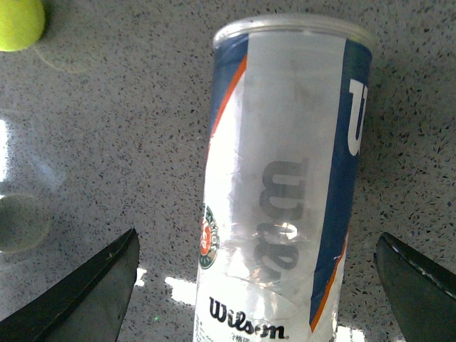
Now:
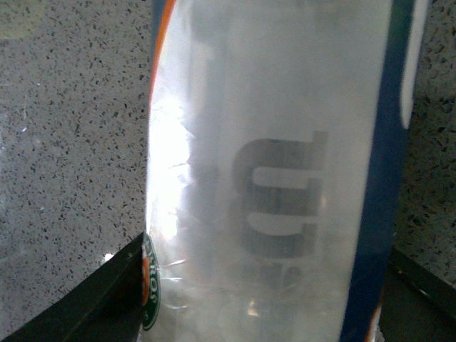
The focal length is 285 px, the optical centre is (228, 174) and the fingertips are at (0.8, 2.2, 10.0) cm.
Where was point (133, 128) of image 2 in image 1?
[185, 147]
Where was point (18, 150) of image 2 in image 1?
[89, 161]
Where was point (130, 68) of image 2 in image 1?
[183, 104]
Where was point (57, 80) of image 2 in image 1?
[125, 110]
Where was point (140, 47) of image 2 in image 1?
[192, 90]
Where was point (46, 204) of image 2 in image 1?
[111, 203]
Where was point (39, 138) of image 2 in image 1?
[108, 153]
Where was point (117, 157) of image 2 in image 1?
[171, 168]
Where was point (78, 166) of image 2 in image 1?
[139, 174]
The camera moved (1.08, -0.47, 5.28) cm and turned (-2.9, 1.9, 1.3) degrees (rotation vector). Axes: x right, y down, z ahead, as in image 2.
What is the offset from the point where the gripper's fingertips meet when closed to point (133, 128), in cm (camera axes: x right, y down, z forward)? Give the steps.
Same point in image 1: (185, 147)
Lens distortion: small
Corrected for the turn = (185, 147) rotated by (2.9, -1.9, -1.3) degrees = (174, 133)
Shift in x = 174 - 133 = 41 px
Pixels from centre = 174 - 228 = -54 px
Depth = (focal length * move right - pixels from centre * move ahead) / shift = (285 * 1.08 - (-54) * 5.28) / 41 = (307.8 - (-285.12)) / 41 = 592.92 / 41 = 14.5 cm
Right of the camera = (x - centre x) * depth / focal length = (133 - 228) * 14.5 / 285 = -4.8 cm
Down from the camera = (y - centre y) * depth / focal length = (128 - 174) * 14.5 / 285 = -2.3 cm
From the fingertips = (right, down, depth) - fingertips = (-4.8, -2.3, 14.5) - (0.8, 2.2, 10.0) = (-5.6, -4.5, 4.5) cm
Between the fingers? no
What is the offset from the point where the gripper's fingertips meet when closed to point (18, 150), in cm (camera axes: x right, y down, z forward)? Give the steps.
Same point in image 1: (89, 161)
Lens distortion: small
Corrected for the turn = (89, 161) rotated by (2.9, -1.9, -1.3) degrees = (76, 149)
Shift in x = 76 - 18 = 58 px
Pixels from centre = 76 - 228 = -152 px
Depth = (focal length * move right - pixels from centre * move ahead) / shift = (285 * 1.08 - (-152) * 5.28) / 58 = (307.8 - (-802.56)) / 58 = 1110.36 / 58 = 19.1 cm
Right of the camera ~ -14.3 cm
Down from the camera ~ -1.7 cm
From the fingertips = (right, down, depth) - fingertips = (-14.3, -1.7, 19.1) - (0.8, 2.2, 10.0) = (-15.1, -3.9, 9.1) cm
Between the fingers? no
